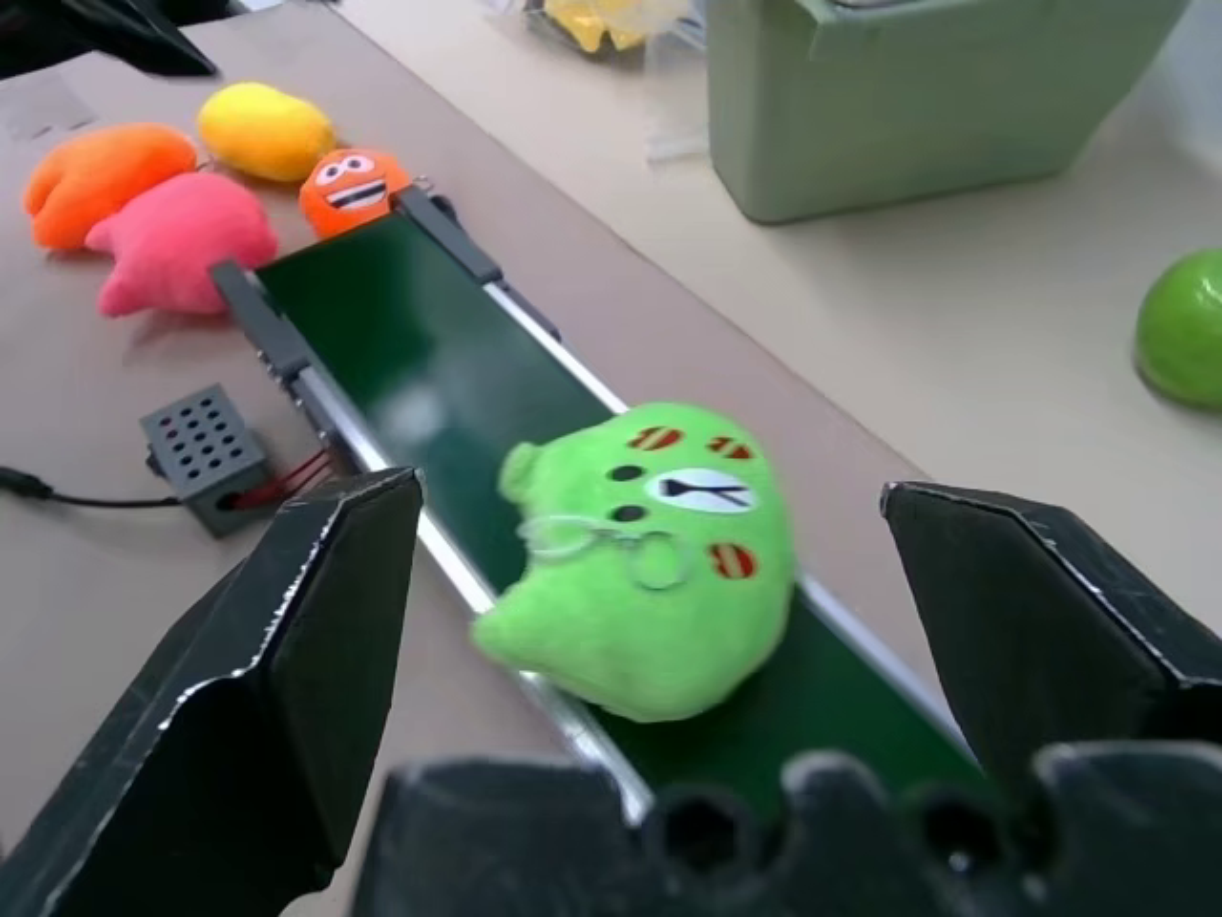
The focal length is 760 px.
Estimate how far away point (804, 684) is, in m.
0.226
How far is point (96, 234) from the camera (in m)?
0.415
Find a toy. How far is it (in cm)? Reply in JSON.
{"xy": [652, 597], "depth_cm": 21.2}
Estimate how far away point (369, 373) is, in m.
0.325
